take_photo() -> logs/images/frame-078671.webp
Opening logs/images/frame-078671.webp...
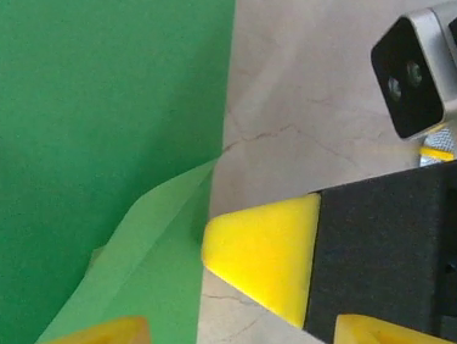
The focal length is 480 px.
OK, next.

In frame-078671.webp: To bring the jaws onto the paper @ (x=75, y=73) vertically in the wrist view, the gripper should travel 3.4 cm up.
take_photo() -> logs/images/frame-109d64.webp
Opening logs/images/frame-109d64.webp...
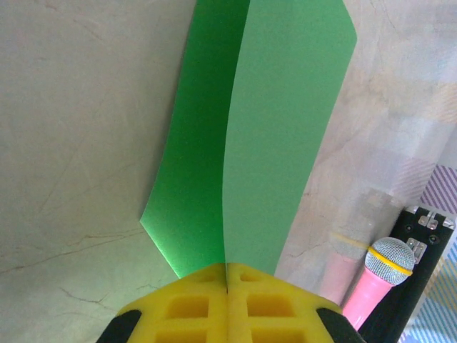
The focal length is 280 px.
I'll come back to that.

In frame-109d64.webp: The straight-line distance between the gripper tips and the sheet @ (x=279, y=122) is 7.3 cm.
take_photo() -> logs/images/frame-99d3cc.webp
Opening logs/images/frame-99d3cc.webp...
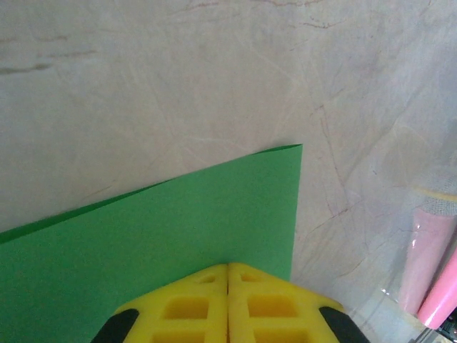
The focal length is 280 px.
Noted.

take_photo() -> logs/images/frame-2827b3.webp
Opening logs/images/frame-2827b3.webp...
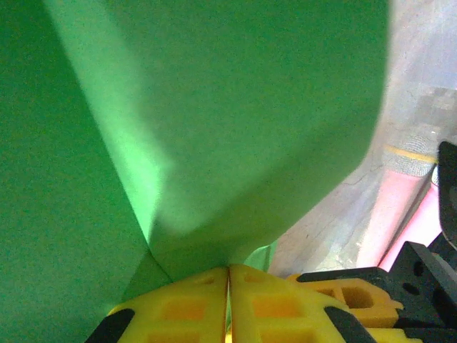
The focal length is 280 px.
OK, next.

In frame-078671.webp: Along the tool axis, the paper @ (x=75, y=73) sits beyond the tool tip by 6.8 cm.
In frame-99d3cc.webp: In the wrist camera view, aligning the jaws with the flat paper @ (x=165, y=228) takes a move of 1.6 cm left and 2.8 cm up.
